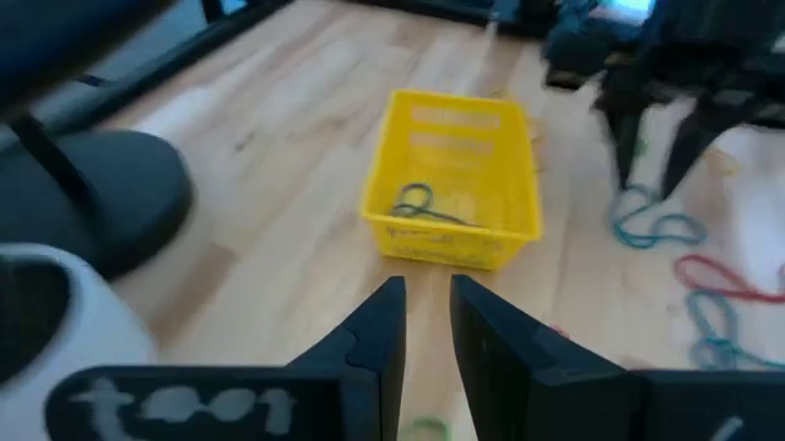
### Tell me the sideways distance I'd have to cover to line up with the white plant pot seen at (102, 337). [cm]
Left by 15.3 centimetres.

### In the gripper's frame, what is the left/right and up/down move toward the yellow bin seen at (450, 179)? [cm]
Right by 3.8 centimetres; down by 2.7 centimetres.

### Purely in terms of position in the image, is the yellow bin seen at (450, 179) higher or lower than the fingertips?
Higher.

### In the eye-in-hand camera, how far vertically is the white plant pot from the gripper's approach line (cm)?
Down by 6.2 centimetres.

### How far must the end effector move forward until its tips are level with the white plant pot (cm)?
Roughly 6.4 centimetres.

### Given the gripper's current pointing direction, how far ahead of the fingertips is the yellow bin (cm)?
Roughly 25.0 centimetres.

